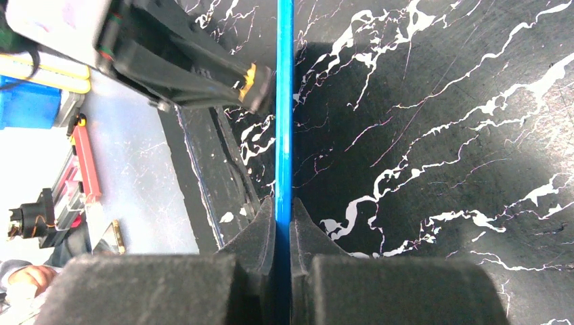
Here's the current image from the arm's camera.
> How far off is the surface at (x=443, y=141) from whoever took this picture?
Its depth is about 0.226 meters.
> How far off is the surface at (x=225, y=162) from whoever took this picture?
Its depth is about 0.399 meters.
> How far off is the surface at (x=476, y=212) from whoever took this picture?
Its depth is about 0.212 meters.
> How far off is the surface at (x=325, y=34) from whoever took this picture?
Its depth is about 0.293 meters.
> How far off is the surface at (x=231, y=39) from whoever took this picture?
Its depth is about 0.386 meters.
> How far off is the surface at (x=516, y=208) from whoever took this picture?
Its depth is about 0.197 meters.
